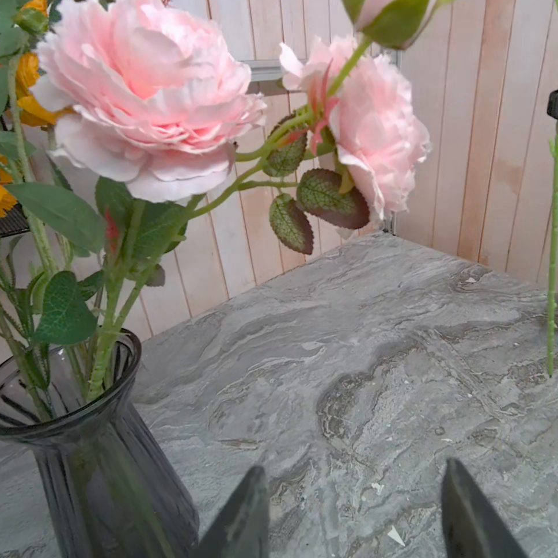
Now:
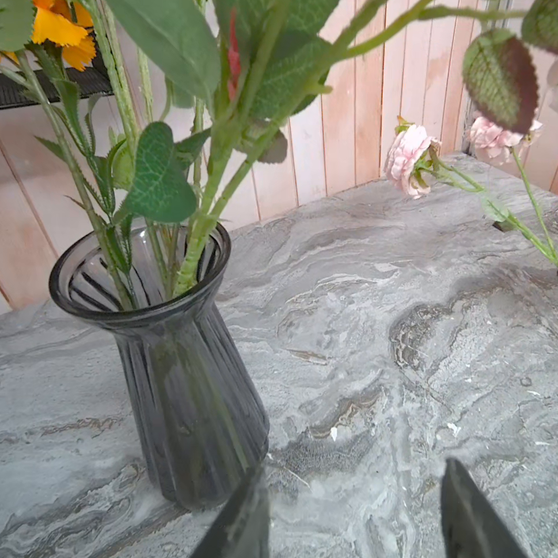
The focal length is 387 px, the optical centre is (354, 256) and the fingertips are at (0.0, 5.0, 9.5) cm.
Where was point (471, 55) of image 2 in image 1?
[273, 209]
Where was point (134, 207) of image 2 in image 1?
[42, 337]
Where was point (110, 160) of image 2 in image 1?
[30, 290]
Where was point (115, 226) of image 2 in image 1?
[34, 348]
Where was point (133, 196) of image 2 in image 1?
[41, 329]
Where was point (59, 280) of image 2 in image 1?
out of view
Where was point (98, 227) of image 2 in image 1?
[17, 351]
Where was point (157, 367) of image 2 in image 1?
[77, 476]
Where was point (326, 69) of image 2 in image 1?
[184, 223]
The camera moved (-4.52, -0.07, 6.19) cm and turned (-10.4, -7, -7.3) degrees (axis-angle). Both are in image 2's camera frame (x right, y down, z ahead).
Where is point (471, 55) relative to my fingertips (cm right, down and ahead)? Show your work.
Match in image 1: (273, 209)
Lens distortion: small
With the camera's turn undone = (273, 209) rotated by (10.4, 7, 7.3) degrees = (330, 130)
Parallax in x = 330 - 471 = -141 px
Pixels from centre = 330 - 354 = -24 px
Depth = (focal length × move right - pixels from centre × move ahead) / parallax = (387 × (-4.52) - (-24) × 6.19) / (-141) = (-1749.24 - (-148.56)) / (-141) = -1600.68 / (-141) = 11.4 cm
Right of the camera ≈ 3.4 cm
Down from the camera ≈ -5.5 cm
From the fingertips = (right, down, depth) - fingertips = (3.4, -5.5, 11.4) - (0.0, 5.0, 9.5) = (3.4, -10.5, 1.9) cm
If I closed now, would that point be between the fingertips? no
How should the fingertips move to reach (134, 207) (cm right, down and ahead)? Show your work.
Match in image 1: (42, 337)
Lens distortion: small, but non-square pixels can throw off triangulation
Depth ≈ 12.4 cm
Right of the camera = (x - centre x) × depth / focal length = (134 - 354) × 12.4 / 387 = -7.0 cm
Down from the camera = (y - centre y) × depth / focal length = (207 - 256) × 12.4 / 387 = -1.6 cm
From the fingertips = (right, down, depth) - fingertips = (-7.0, -1.6, 12.4) - (0.0, 5.0, 9.5) = (-7.0, -6.6, 2.9) cm
If I closed now, would that point be between the fingertips? no
